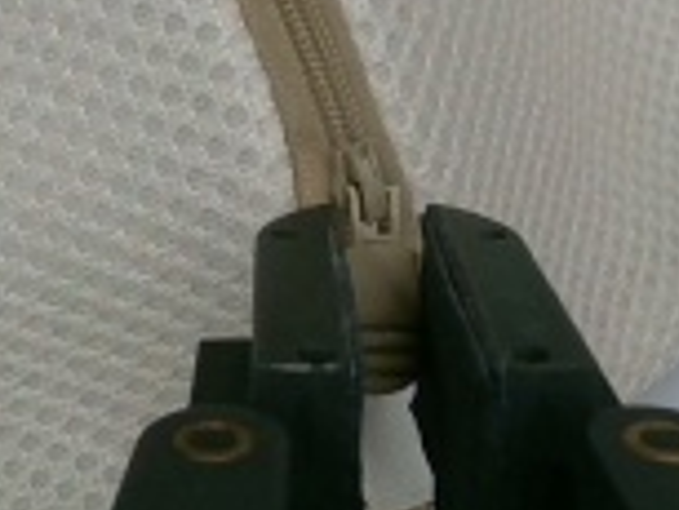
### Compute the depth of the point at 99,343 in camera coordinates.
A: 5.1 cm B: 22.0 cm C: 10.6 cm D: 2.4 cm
C

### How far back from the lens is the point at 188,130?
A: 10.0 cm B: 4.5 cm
A

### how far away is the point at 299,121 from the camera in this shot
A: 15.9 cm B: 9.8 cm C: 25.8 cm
B

